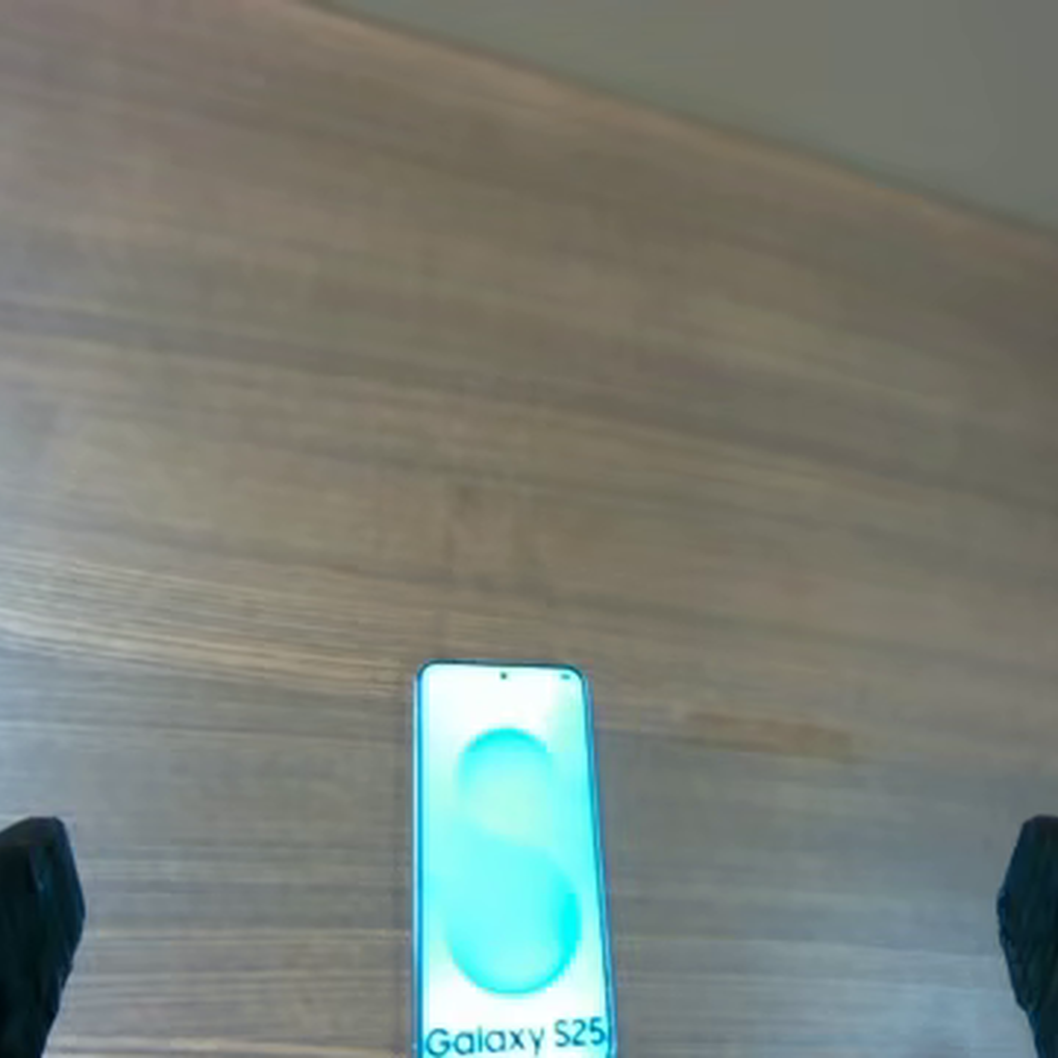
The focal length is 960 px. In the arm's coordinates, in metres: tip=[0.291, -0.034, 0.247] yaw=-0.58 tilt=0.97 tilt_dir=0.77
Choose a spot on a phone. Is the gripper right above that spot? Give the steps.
Phone: at (509, 941)
Where the gripper would land: (300, 973)
Gap right in the picture ≈ 0.072 m
Gap up in the picture ≈ 0.011 m
Picture right, in the arm's axes = (cos(yaw), sin(yaw)) = (cos(-0.58), sin(-0.58)) = (0.836, -0.548)
Picture up, in the arm's axes = (-sin(yaw), cos(yaw)) = (0.548, 0.836)
Move = gap right · picture right + gap up · picture up = 0.072 · (0.836, -0.548) + 0.011 · (0.548, 0.836) = (0.066, -0.030) m
Goal = tip + move = (0.291, -0.034) + (0.066, -0.030) = (0.357, -0.064) m
Distance to move = √(0.066² + (-0.030)²) = 0.072 m
Lined up (within 0.02 m)? 0.072 ≥ 0.02, so no
